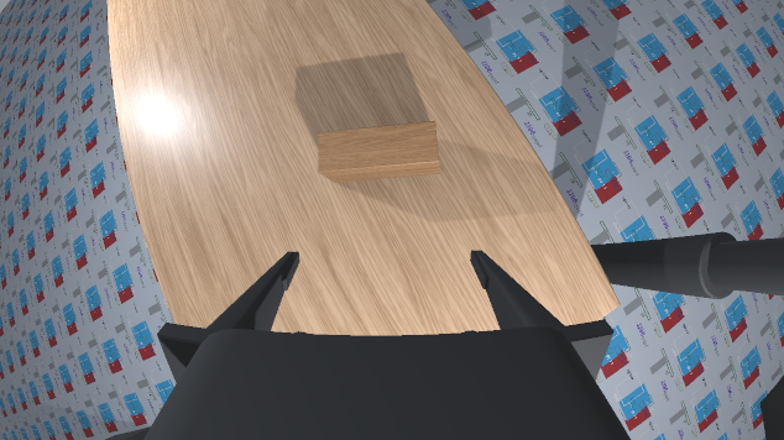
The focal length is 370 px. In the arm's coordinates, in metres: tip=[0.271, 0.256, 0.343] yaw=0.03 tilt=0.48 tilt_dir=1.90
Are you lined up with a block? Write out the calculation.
Block: pixel (379, 152)
Going straight down, the gripper lands at: (424, 253)
Gap right in the image: about -0.043 m
Gap up in the image: about 0.105 m
Image right, in the arm's axes = (cos(yaw), sin(yaw)) = (cos(0.03), sin(0.03)) = (1.000, 0.030)
Image up, in the arm's axes = (-sin(yaw), cos(yaw)) = (-0.030, 1.000)
Move = gap right * image right + gap up * image up = -0.043 * (1.000, 0.030) + 0.105 * (-0.030, 1.000) = (-0.046, 0.104) m
Goal = tip + move = (0.271, 0.256) + (-0.046, 0.104) = (0.225, 0.360) m
Length of the move = sqrt((-0.046)^2 + 0.104^2) = 0.114 m
Lined up (within 0.02 m)? 0.114 >= 0.02, so no
